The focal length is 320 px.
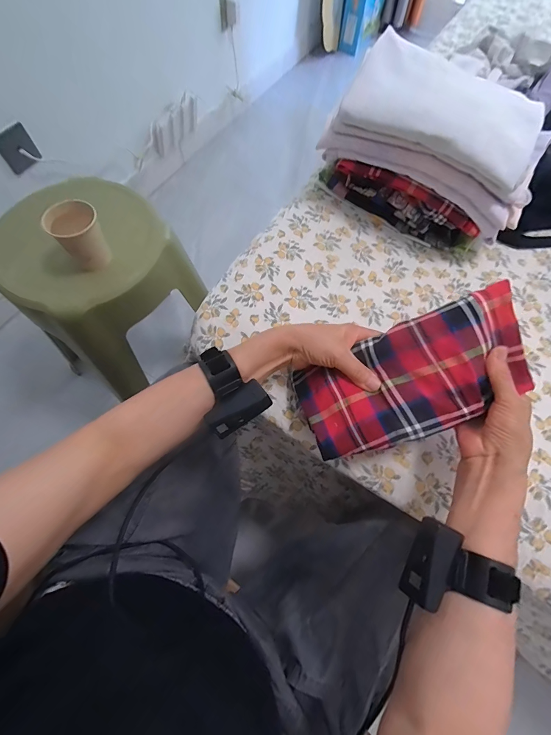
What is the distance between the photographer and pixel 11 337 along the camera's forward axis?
0.923 m

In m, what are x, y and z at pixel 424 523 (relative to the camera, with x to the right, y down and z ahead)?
(0.134, 0.140, 0.290)

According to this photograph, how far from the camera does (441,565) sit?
0.902 ft

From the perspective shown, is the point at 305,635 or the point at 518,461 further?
the point at 305,635

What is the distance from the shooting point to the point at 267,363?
37.9 centimetres

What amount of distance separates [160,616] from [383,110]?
72.0cm

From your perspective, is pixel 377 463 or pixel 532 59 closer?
pixel 377 463

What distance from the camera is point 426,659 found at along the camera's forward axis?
269 mm

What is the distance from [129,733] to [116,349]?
1.660 feet

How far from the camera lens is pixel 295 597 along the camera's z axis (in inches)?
17.40

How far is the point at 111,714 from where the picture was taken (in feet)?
1.153

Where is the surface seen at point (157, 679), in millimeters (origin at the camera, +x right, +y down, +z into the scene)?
(-139, 366, 379)

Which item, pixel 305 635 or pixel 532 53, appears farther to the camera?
pixel 532 53

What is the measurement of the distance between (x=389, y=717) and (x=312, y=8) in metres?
2.369

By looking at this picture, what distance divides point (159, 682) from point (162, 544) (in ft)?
0.471

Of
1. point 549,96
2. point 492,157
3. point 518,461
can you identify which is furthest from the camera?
point 549,96

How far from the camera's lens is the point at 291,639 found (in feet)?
1.292

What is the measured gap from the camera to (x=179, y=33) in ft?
3.632

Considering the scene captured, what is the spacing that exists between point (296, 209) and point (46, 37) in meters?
0.690

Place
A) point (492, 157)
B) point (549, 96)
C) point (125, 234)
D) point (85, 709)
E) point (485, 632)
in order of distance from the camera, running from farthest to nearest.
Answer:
point (549, 96) → point (125, 234) → point (492, 157) → point (85, 709) → point (485, 632)

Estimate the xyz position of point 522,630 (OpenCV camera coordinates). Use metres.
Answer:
(0.389, 0.415, 0.509)

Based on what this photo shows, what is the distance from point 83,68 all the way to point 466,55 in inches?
35.54

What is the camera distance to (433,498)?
0.397m
